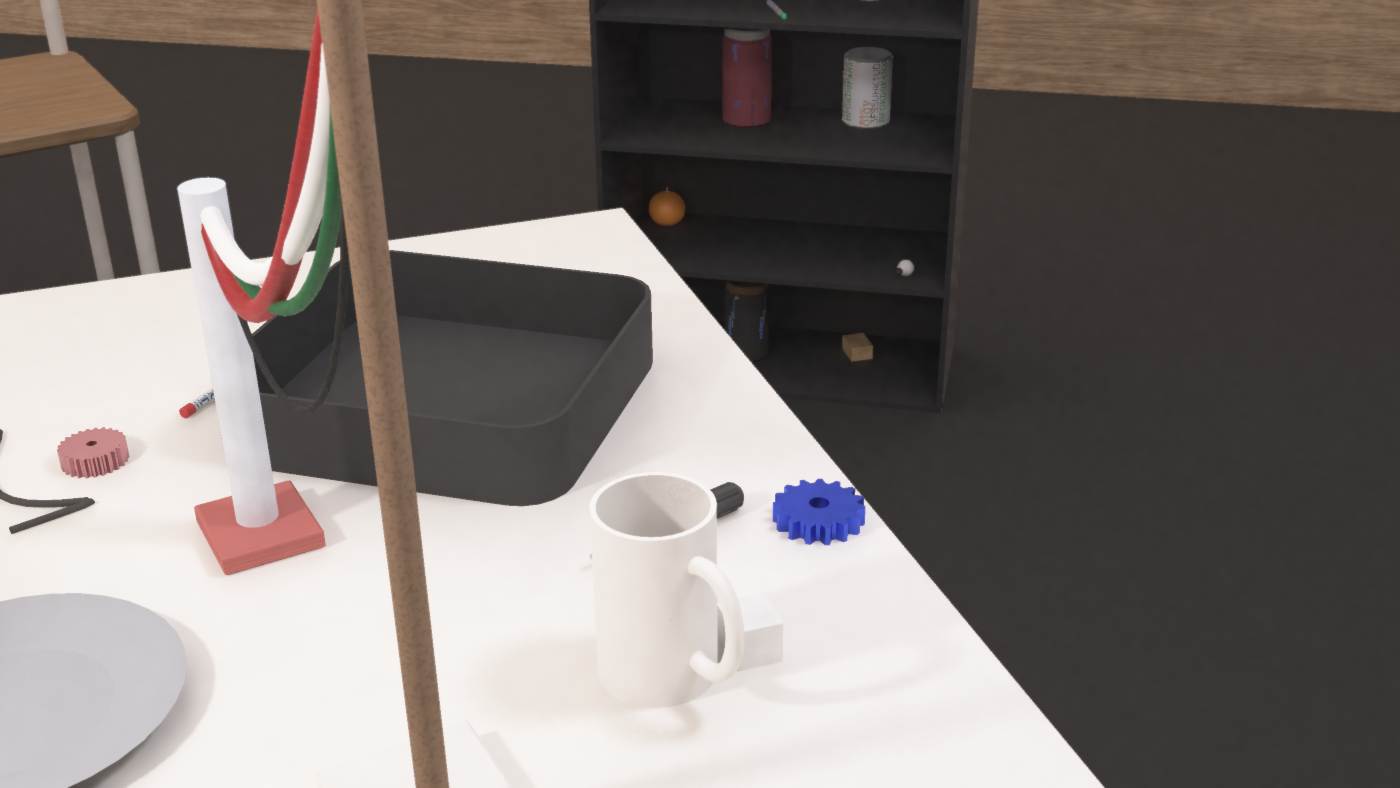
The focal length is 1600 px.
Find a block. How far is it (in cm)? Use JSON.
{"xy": [756, 632], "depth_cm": 89.0}
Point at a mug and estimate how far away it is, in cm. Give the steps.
Pixel: (660, 590)
Endpoints: (661, 472), (673, 705)
Apparent span = sqrt((673 - 661)^2 + (705 - 472)^2) = 233 px
Actual span ≈ 12.7 cm
Depth = focal length * actual span / apparent span = 1600 * 12.7 / 233 = 87.2 cm
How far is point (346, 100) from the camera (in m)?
0.60
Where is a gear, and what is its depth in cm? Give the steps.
Pixel: (819, 511)
Endpoints: (773, 509), (864, 514)
Apparent span = sqrt((864 - 773)^2 + (514 - 509)^2) = 91 px
Actual span ≈ 5.9 cm
Depth = focal length * actual span / apparent span = 1600 * 5.9 / 91 = 103.7 cm
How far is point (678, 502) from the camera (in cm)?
88.2
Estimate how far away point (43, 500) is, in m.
1.06
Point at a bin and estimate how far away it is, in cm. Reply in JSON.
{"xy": [466, 370], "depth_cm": 121.6}
